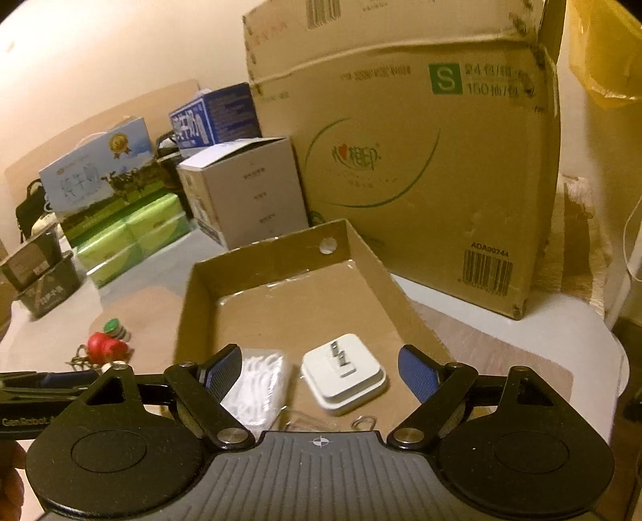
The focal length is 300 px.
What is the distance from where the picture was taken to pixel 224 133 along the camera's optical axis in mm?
441

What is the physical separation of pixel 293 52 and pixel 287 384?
37.9 centimetres

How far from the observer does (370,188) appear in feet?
1.094

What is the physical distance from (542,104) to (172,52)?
205.7 centimetres

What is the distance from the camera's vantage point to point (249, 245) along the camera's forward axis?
0.378 m

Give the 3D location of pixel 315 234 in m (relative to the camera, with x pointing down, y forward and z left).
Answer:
(-0.055, 0.393, 0.006)

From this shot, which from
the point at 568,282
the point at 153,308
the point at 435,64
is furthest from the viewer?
the point at 153,308

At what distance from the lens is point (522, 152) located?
0.186m

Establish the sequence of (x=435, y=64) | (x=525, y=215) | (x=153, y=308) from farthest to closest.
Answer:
(x=153, y=308) → (x=525, y=215) → (x=435, y=64)

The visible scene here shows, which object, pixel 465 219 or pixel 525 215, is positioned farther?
pixel 465 219

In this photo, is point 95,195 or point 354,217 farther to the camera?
point 95,195

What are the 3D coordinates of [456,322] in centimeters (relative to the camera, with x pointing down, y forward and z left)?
(4.9, 29.9, -14.8)

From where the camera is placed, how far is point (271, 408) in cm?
22.9

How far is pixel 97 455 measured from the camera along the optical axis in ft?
0.130

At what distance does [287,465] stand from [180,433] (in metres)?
0.025

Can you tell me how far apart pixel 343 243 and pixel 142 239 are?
0.449 m

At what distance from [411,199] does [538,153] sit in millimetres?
147

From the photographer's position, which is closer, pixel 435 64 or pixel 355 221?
pixel 435 64

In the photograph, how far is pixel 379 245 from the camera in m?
0.376

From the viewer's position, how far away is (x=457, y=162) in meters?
0.237

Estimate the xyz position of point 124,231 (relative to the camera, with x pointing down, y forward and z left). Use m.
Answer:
(-0.096, 0.533, 0.414)

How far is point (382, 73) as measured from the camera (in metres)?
0.233

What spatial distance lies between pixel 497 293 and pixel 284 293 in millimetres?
261
